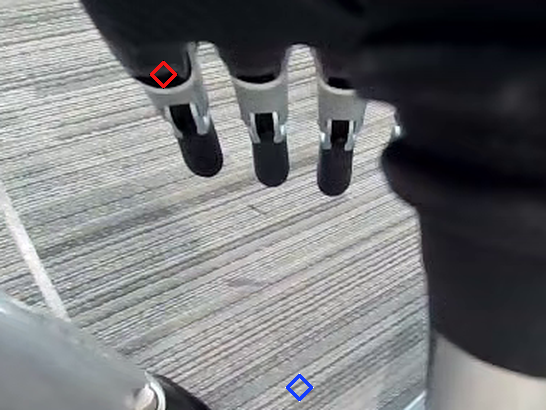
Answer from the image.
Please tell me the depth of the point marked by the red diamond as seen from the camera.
10.1cm
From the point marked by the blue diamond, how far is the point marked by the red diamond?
47.9cm
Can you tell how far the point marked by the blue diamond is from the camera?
50.8cm
